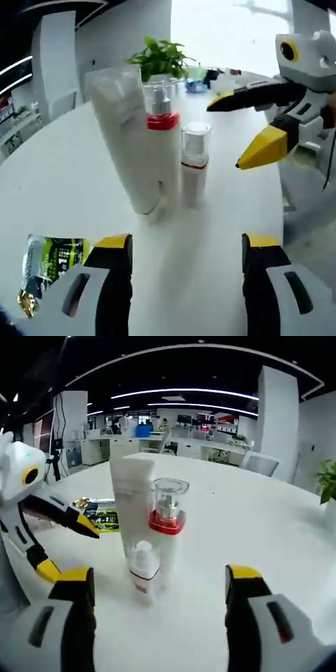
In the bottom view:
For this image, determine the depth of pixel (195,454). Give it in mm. 2276 millimetres
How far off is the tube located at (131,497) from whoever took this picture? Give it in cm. 16.9 centimetres
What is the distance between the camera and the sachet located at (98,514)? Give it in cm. 36.9 centimetres
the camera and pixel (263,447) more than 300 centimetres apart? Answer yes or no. No
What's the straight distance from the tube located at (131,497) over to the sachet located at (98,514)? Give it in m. 0.251 metres
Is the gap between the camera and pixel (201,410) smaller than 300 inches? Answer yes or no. Yes
